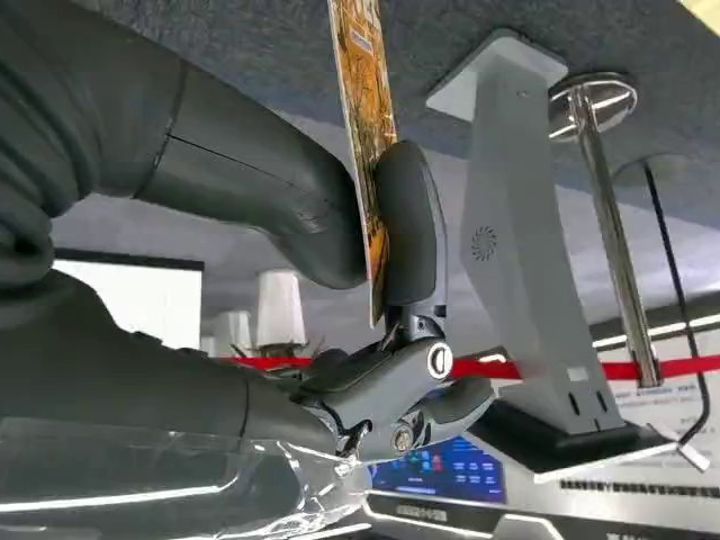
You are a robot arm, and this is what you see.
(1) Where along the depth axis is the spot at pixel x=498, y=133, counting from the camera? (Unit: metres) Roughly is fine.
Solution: 1.25 m
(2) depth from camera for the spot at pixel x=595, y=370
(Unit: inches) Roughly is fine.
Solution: 43 in
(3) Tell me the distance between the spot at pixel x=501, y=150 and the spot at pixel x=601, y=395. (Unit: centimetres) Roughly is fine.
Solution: 64 cm
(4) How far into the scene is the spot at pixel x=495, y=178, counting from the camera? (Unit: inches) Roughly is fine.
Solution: 49 in
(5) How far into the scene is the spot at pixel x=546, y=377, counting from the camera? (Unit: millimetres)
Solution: 1012 mm
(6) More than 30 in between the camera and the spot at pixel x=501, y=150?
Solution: Yes
